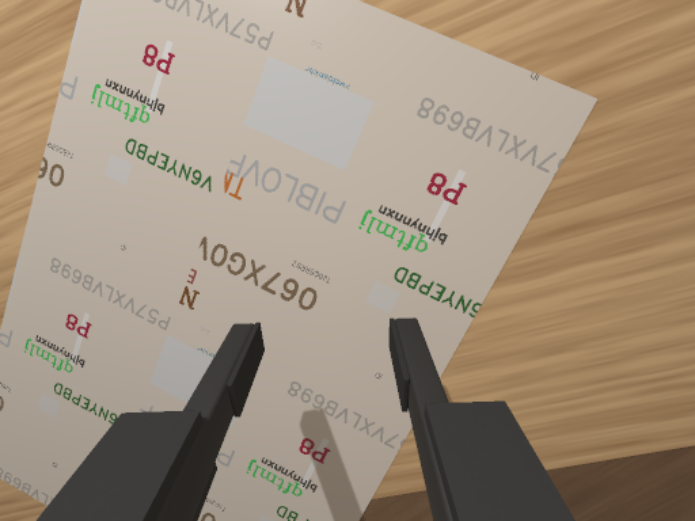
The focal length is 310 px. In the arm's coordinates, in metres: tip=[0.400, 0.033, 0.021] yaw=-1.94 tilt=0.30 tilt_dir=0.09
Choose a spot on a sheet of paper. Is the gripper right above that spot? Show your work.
Sheet of paper: pixel (270, 221)
Where the gripper would land: (336, 314)
Offset right in the picture ≈ -0.028 m
Offset up in the picture ≈ 0.042 m
Picture right, in the arm's axes = (cos(yaw), sin(yaw)) = (cos(-1.94), sin(-1.94)) = (-0.361, -0.933)
Picture up, in the arm's axes = (-sin(yaw), cos(yaw)) = (0.933, -0.361)
Move = offset right * picture right + offset up * picture up = -0.028 * (-0.361, -0.933) + 0.042 * (0.933, -0.361) = (0.049, 0.011) m
Goal = tip + move = (0.400, 0.033) + (0.049, 0.011) = (0.449, 0.044) m
Distance to move = sqrt(0.049^2 + 0.011^2) = 0.050 m
Lined up (within 0.02 m)? 0.050 >= 0.02, so no
